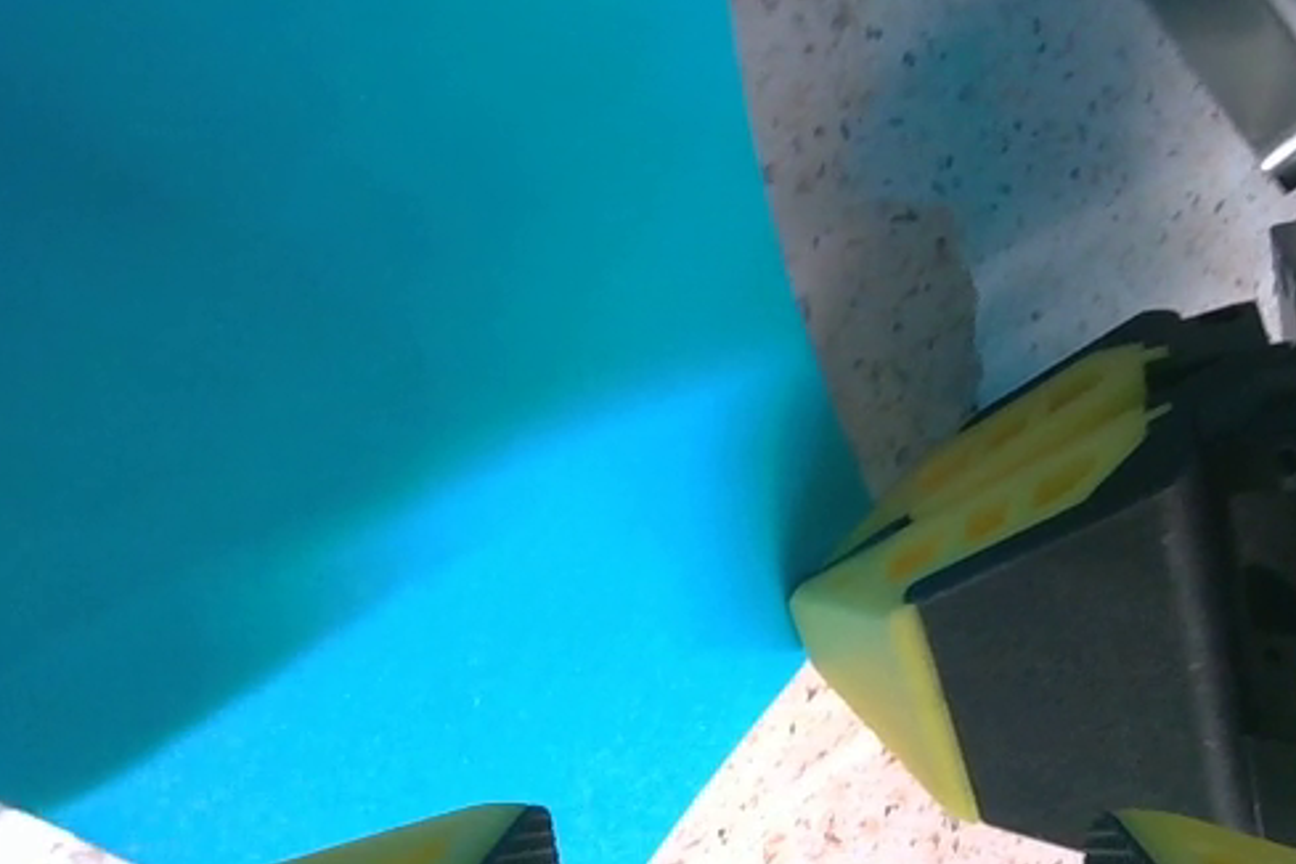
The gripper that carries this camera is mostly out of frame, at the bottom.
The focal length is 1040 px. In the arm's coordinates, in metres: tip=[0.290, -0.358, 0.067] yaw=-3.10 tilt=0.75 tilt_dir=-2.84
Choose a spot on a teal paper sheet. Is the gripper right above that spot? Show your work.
Teal paper sheet: pixel (409, 462)
Spot straight below the gripper: (533, 646)
Gap right in the picture ≈ -0.014 m
Gap up in the picture ≈ 0.028 m
Picture right, in the arm's axes = (cos(yaw), sin(yaw)) = (cos(-3.10), sin(-3.10)) = (-0.999, -0.042)
Picture up, in the arm's axes = (-sin(yaw), cos(yaw)) = (0.042, -0.999)
Move = gap right · picture right + gap up · picture up = -0.014 · (-0.999, -0.042) + 0.028 · (0.042, -0.999) = (0.015, -0.027) m
Goal = tip + move = (0.290, -0.358) + (0.015, -0.027) = (0.305, -0.385) m
Distance to move = √(0.015² + (-0.027)²) = 0.031 m
Lined up (within 0.02 m)? 0.031 ≥ 0.02, so no
